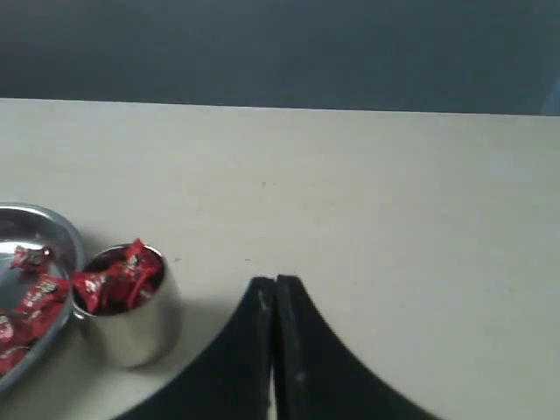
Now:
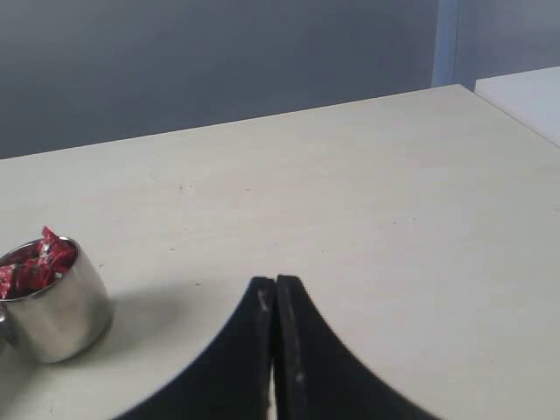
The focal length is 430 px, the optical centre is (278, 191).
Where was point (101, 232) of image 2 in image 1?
[177, 218]
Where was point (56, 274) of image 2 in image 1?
[141, 292]
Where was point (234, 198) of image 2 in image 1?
[312, 209]
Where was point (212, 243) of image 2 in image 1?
[286, 261]
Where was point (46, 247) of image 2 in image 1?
[135, 259]
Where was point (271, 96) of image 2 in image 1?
[360, 76]
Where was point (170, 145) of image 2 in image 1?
[251, 125]
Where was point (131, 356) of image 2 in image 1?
hidden
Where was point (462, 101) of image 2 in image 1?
out of view
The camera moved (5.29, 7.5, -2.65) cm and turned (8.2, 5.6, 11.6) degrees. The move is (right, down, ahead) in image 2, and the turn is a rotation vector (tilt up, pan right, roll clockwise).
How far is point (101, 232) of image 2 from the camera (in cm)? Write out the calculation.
Match in image 1: (177, 218)
Lens distortion: small
Without the rotation = (177, 218) rotated by (-8.2, -5.6, -11.6) degrees = (143, 307)
Parallax in y = 307 - 232 = 75 px
Pixels from centre = 307 - 191 = 116 px
Depth = (focal length × move down - pixels from centre × move ahead) / parallax = (430 × 7.5 - 116 × (-2.65)) / 75 = (3225 - (-307.4)) / 75 = 3532.4 / 75 = 47.1 cm
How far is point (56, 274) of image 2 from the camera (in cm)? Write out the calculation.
Match in image 1: (141, 292)
Lens distortion: small
Without the rotation = (141, 292) rotated by (-8.2, -5.6, -11.6) degrees = (117, 397)
Parallax in y = 397 - 274 = 123 px
Pixels from centre = 397 - 191 = 206 px
Depth = (focal length × move down - pixels from centre × move ahead) / parallax = (430 × 7.5 - 206 × (-2.65)) / 123 = (3225 - (-545.9)) / 123 = 3770.9 / 123 = 30.7 cm
